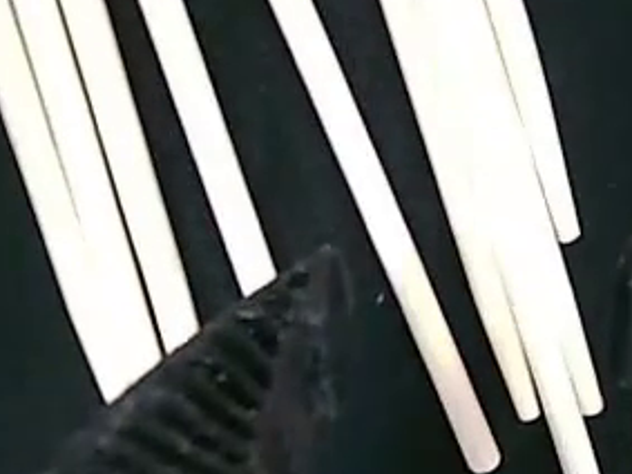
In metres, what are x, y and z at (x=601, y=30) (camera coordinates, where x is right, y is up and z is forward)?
(0.044, 0.032, 0.151)

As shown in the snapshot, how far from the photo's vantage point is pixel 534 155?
155 millimetres

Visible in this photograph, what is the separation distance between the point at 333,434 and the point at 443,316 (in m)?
0.03

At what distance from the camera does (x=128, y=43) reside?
147 mm

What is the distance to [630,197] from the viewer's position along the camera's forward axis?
16.0cm

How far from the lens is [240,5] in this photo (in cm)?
14.6

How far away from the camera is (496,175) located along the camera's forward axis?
156 mm

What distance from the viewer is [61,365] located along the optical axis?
0.16 m

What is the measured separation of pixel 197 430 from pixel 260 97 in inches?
2.43

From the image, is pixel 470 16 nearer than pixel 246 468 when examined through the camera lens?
No

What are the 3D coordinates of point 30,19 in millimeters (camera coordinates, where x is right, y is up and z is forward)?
(-39, 30, 144)

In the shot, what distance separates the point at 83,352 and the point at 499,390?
0.218 ft

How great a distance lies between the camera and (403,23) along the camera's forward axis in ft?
0.48

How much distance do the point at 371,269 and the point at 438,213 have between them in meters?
0.01

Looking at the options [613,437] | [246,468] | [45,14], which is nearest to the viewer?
[246,468]

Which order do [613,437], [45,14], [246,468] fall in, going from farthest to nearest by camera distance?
1. [613,437]
2. [45,14]
3. [246,468]

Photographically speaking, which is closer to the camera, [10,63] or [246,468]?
[246,468]

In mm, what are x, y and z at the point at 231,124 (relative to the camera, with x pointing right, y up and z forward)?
(-13, 17, 151)

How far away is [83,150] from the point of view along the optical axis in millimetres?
150

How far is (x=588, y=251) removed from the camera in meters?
0.16

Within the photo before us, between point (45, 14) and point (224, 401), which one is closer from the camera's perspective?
point (224, 401)

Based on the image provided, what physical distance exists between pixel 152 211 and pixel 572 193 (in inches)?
2.56

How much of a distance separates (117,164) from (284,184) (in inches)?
0.96
